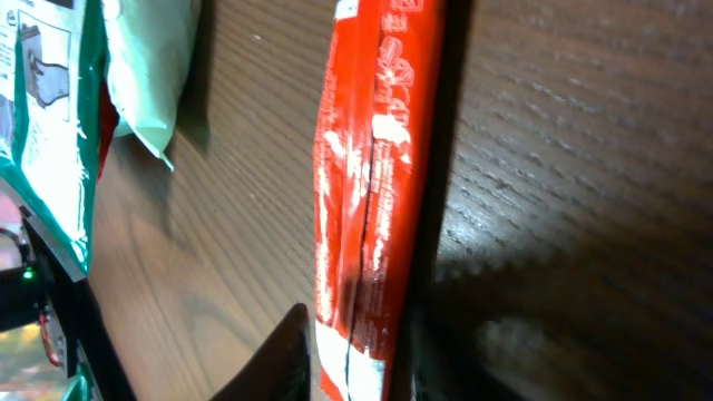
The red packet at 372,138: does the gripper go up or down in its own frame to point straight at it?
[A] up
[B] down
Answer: A
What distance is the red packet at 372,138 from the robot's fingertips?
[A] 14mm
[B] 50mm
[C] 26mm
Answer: B
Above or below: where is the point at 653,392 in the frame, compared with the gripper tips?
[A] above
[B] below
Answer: B
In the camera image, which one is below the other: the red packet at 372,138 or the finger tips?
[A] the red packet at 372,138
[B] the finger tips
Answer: B
